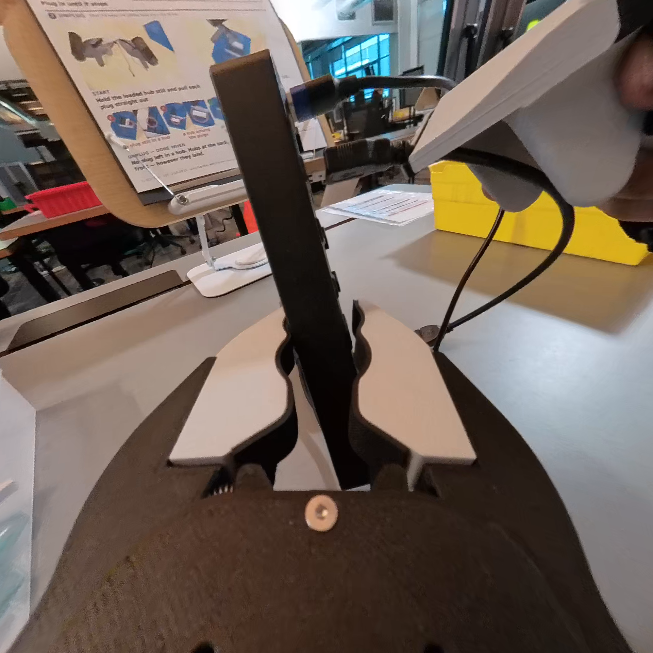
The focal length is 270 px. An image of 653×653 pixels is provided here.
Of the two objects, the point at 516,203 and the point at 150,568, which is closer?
the point at 150,568

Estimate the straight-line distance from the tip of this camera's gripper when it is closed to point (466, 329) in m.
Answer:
0.187

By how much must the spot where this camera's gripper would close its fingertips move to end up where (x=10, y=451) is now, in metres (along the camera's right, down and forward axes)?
(-0.235, 0.102, 0.060)

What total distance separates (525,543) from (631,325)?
297 millimetres

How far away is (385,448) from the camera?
2.68 inches

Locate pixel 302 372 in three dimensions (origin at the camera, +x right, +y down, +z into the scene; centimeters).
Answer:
(-1.0, 1.9, 11.1)

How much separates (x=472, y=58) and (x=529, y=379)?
1.207m

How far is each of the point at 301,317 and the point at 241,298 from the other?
323 mm

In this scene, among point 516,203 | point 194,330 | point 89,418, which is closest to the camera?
point 516,203

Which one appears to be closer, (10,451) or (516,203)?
(516,203)

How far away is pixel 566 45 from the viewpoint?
0.242 feet

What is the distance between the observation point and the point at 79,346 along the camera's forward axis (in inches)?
14.70

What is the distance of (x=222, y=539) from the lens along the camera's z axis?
4.7 centimetres

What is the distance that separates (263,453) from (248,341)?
0.043 m

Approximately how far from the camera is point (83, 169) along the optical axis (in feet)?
0.985

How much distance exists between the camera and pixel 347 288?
0.376 metres

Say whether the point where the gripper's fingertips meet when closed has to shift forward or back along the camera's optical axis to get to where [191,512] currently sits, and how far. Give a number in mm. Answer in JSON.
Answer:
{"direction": "back", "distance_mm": 95}

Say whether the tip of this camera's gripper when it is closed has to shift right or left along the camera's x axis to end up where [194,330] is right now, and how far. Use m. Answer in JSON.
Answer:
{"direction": "left", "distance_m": 0.170}

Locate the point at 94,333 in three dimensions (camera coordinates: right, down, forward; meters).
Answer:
(-0.333, 0.011, 0.394)

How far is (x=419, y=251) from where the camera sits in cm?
43.2

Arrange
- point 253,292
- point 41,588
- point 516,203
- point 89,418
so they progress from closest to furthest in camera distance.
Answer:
point 516,203, point 41,588, point 89,418, point 253,292

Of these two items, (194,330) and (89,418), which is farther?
(194,330)

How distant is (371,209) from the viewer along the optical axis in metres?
0.666

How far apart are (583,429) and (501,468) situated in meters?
0.173

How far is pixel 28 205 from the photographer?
1.768 metres

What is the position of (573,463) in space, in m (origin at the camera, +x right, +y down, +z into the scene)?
(0.145, 0.080, 0.161)

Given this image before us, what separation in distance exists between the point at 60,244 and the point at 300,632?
208.3 centimetres
